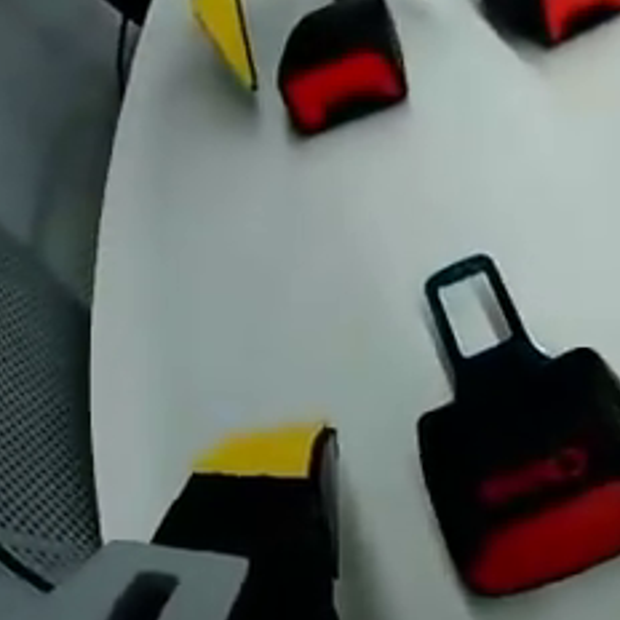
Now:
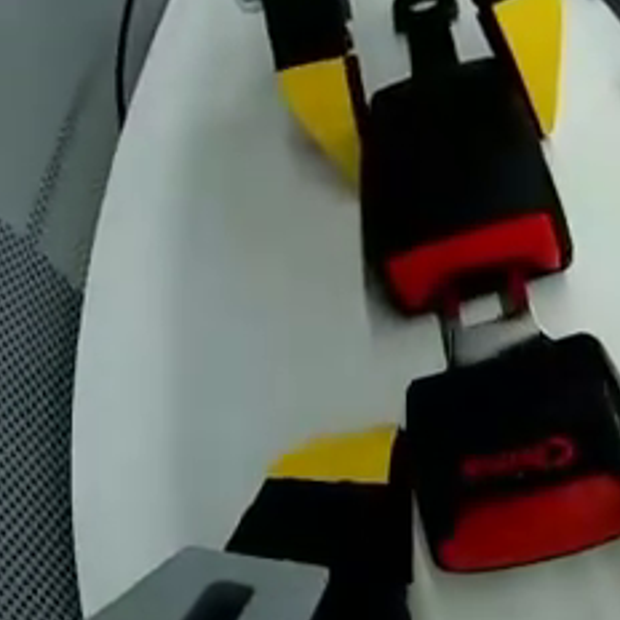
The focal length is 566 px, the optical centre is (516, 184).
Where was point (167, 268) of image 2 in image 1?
[167, 177]
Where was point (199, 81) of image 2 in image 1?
[177, 75]
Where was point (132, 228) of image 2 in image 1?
[137, 167]
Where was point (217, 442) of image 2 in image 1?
[207, 255]
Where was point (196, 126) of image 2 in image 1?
[179, 99]
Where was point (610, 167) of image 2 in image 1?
[461, 38]
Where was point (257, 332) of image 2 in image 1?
[235, 184]
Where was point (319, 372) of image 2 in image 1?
[278, 189]
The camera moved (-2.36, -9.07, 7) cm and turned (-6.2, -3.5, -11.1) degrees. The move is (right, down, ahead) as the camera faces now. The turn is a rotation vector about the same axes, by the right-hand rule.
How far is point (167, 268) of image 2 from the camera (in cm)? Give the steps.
Match in image 1: (167, 177)
Lens distortion: too large to triangulate
Depth ~ 17.3 cm
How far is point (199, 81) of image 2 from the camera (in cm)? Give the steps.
Match in image 1: (177, 75)
Lens distortion: too large to triangulate
Depth ~ 23.5 cm
